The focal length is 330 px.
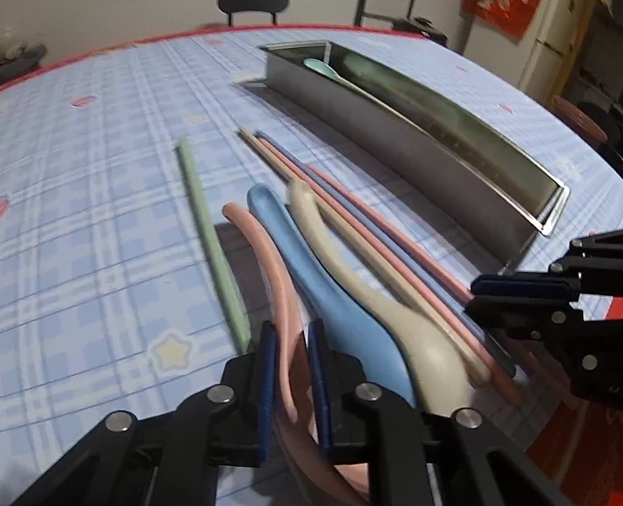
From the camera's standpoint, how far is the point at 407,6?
4.325 feet

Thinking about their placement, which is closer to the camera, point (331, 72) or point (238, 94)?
point (238, 94)

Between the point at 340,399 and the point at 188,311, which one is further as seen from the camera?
the point at 188,311

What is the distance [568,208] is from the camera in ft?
0.84

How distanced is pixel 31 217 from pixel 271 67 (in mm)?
239

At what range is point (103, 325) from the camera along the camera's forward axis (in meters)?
0.12

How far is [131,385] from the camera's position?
10.8cm

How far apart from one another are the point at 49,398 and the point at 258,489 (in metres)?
0.09

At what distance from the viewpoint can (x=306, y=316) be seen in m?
0.14

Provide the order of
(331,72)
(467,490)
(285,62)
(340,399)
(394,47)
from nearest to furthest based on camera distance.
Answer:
(467,490) → (340,399) → (285,62) → (331,72) → (394,47)

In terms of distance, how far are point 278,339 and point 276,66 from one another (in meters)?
0.25

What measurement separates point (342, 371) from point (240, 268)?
8.2 cm

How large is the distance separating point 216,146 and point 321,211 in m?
0.09

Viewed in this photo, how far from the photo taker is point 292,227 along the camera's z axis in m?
0.17

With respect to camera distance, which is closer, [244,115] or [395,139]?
[395,139]

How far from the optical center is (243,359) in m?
0.10

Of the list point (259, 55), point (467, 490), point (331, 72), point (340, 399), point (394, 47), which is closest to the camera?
point (467, 490)

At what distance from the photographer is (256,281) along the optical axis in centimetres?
15.0

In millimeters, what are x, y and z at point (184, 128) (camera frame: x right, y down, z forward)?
(-96, -96, 225)

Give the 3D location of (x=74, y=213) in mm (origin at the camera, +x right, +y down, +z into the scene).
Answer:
(-141, -24, 156)

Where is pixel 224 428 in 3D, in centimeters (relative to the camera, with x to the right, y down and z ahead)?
(-2.0, 4.2, 6.9)

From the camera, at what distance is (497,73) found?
4.757 feet

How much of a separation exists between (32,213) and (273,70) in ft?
0.77
